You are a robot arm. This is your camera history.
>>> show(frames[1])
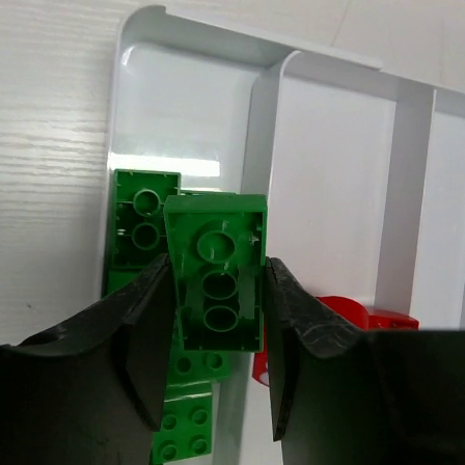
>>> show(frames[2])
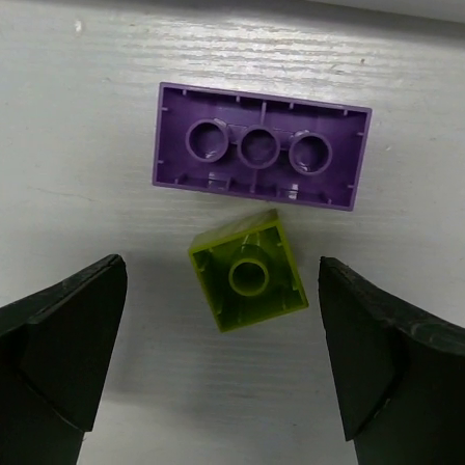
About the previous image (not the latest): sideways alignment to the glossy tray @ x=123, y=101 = 0.05 meters to the left
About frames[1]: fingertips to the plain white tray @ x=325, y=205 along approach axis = 0.09 meters
